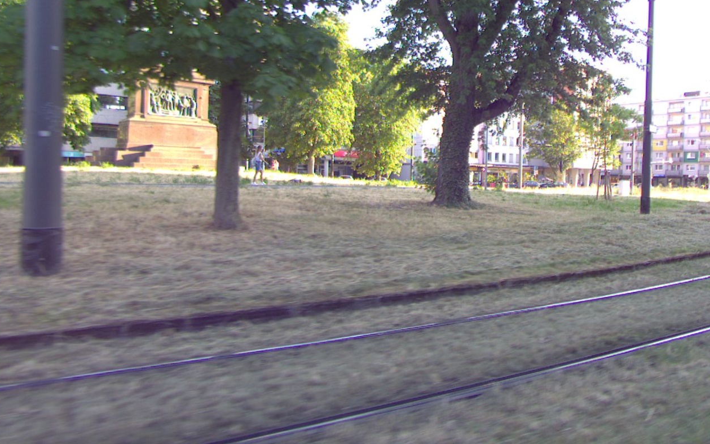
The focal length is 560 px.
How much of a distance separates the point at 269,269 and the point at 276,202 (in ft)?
24.4

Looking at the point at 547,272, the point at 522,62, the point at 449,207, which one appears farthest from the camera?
the point at 522,62

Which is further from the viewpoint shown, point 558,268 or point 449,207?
point 449,207

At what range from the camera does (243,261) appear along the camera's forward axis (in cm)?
705

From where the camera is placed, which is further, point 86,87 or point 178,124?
point 178,124

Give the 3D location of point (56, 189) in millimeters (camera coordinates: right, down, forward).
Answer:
(-3325, -363, 6512)

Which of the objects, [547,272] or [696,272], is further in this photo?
[696,272]

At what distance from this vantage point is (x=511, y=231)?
10.4m

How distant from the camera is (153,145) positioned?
3150 cm

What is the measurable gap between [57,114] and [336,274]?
11.4ft

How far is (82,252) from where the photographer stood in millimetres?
7446

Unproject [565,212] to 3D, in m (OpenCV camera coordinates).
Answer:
(5.71, -0.23, 14.61)

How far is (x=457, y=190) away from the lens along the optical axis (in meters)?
16.5

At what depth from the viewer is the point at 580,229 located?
36.4 feet

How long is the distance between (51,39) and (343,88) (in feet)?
156

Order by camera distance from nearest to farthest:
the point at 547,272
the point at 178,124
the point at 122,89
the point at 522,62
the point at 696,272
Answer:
the point at 547,272, the point at 696,272, the point at 122,89, the point at 522,62, the point at 178,124

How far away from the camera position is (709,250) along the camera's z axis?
1056 centimetres

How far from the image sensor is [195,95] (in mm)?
33771

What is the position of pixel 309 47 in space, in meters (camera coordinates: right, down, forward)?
(-0.66, -2.49, 8.20)

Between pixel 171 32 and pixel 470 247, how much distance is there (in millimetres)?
5619

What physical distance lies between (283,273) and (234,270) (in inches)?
23.9

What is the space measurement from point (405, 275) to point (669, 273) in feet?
14.3

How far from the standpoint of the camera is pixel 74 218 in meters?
10.2
